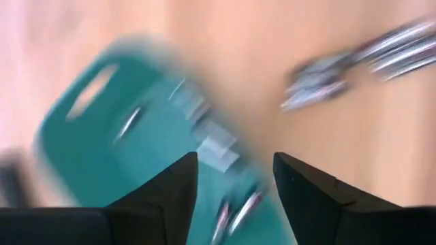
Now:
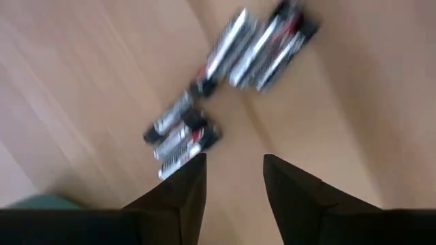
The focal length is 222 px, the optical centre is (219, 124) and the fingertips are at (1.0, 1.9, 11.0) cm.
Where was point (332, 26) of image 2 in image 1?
out of view
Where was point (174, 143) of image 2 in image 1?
[310, 84]
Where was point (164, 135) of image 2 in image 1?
[307, 73]
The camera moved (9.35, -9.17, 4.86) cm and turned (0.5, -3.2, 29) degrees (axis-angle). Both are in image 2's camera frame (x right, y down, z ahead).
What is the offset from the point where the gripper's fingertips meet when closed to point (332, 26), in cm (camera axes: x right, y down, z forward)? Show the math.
In image 1: out of view, so can't triangulate
Estimated depth ~ 11.5 cm
Right of the camera = (x - centre x) * depth / focal length = (332 - 219) * 11.5 / 222 = 5.9 cm
Down from the camera = (y - centre y) * depth / focal length = (26 - 124) * 11.5 / 222 = -5.1 cm
Offset = (right, down, depth) - fingertips = (5.9, -5.1, 11.5) - (1.0, 1.9, 11.0) = (4.9, -7.0, 0.5) cm
Would closing now pinch that exact spot? no
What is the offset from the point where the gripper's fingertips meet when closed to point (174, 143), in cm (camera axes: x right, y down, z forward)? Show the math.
In image 1: (310, 84)
Lens distortion: small
Corrected for the turn = (310, 84) rotated by (-0.5, 3.2, -29) degrees = (293, 42)
Parallax in x = 293 - 174 = 119 px
Pixels from centre = 293 - 219 = 74 px
Depth = (focal length * move right - pixels from centre * move ahead) / parallax = (222 * 9.35 - 74 * 4.86) / 119 = (2075.7 - 359.64) / 119 = 1716.06 / 119 = 14.4 cm
Right of the camera = (x - centre x) * depth / focal length = (174 - 219) * 14.4 / 222 = -2.9 cm
Down from the camera = (y - centre y) * depth / focal length = (143 - 124) * 14.4 / 222 = 1.2 cm
Offset = (right, down, depth) - fingertips = (-2.9, 1.2, 14.4) - (1.0, 1.9, 11.0) = (-3.9, -0.7, 3.4) cm
Would closing now pinch that exact spot? no
